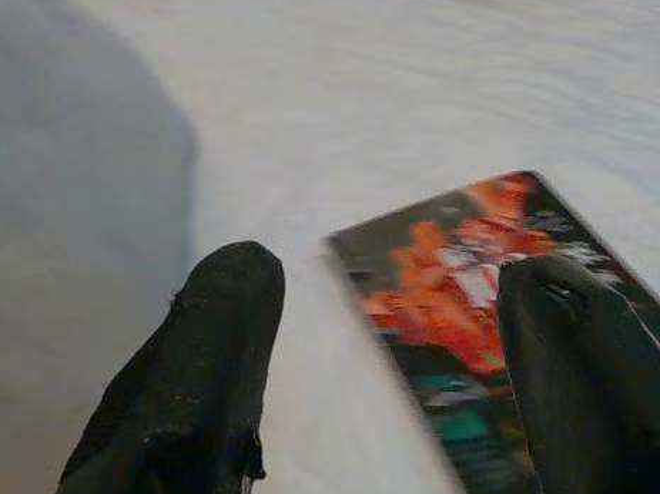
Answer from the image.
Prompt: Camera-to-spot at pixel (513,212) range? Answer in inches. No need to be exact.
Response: 14

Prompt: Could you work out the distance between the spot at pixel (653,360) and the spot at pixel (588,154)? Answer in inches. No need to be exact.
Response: 15

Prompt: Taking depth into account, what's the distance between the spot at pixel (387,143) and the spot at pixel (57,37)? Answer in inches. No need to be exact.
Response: 9

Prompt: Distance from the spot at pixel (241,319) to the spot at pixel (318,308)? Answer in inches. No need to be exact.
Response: 9

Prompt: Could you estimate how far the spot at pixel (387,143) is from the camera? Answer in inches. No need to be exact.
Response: 17

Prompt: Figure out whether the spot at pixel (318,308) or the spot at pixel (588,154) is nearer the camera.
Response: spot at pixel (318,308)

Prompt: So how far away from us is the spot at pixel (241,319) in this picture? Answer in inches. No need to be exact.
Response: 3

